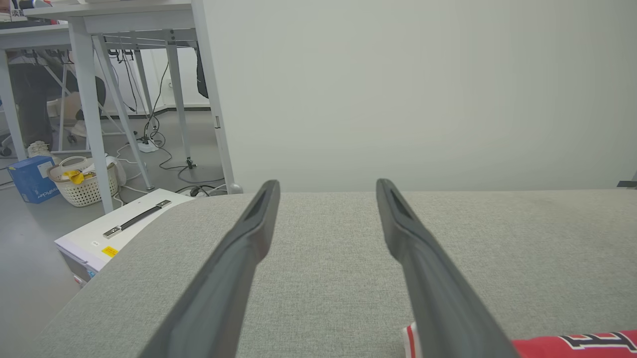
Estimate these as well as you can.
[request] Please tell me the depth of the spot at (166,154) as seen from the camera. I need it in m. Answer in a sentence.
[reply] In camera coordinates, the spot at (166,154) has a depth of 1.509 m.
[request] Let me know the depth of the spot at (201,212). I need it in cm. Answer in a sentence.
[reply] The spot at (201,212) sits 39.7 cm from the camera.
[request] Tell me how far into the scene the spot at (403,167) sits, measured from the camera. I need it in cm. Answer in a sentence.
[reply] The spot at (403,167) has a depth from the camera of 62.9 cm.
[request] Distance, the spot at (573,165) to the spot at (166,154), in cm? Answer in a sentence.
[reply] The actual distance between the spot at (573,165) and the spot at (166,154) is close to 184.4 cm.
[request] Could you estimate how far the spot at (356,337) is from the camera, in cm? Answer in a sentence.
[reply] The spot at (356,337) sits 20.7 cm from the camera.
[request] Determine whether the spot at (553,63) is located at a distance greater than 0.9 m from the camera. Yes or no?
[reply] No
